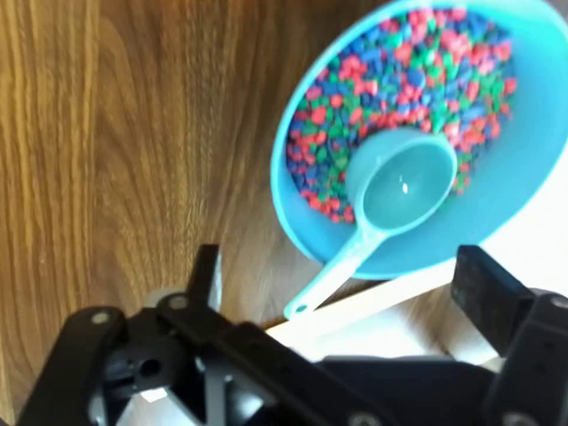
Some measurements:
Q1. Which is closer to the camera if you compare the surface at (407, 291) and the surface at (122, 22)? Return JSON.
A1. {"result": "surface at (122, 22)"}

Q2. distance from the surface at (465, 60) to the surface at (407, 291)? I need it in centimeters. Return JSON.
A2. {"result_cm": 23}

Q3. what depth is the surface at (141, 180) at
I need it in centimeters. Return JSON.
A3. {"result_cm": 28}

